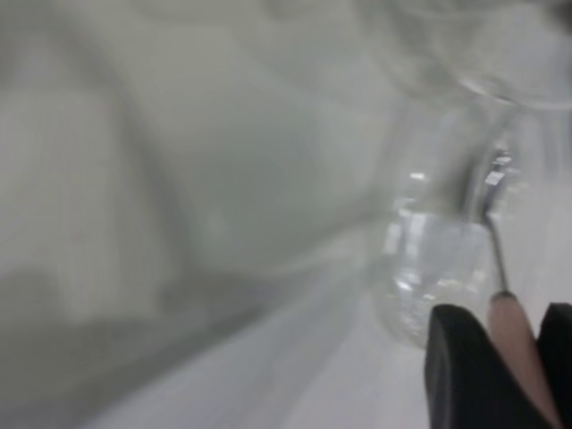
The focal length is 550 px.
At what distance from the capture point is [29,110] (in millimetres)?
82

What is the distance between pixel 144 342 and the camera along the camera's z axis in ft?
0.34

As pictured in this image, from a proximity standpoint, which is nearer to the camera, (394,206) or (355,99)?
(355,99)

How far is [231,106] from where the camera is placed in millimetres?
111

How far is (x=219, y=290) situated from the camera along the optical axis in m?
0.12

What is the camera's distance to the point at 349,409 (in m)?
0.16

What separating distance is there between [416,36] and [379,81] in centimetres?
2.4

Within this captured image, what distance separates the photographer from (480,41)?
19.5cm

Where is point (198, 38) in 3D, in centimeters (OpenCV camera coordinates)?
(-1.7, -3.4, 10.3)

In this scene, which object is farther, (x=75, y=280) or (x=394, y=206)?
(x=394, y=206)

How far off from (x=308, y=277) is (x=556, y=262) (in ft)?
0.69

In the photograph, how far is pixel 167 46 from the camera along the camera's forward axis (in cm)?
9.8

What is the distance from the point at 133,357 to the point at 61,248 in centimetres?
2.7

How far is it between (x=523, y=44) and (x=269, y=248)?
16.0cm

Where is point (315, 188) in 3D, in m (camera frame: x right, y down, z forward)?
(0.006, -0.008, 0.137)

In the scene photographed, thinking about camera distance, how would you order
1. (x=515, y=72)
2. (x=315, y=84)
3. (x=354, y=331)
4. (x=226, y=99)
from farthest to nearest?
(x=515, y=72)
(x=354, y=331)
(x=315, y=84)
(x=226, y=99)

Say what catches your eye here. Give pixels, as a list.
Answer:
- pink handle [513,331]
- lid [420,268]

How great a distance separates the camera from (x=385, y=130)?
0.516 ft
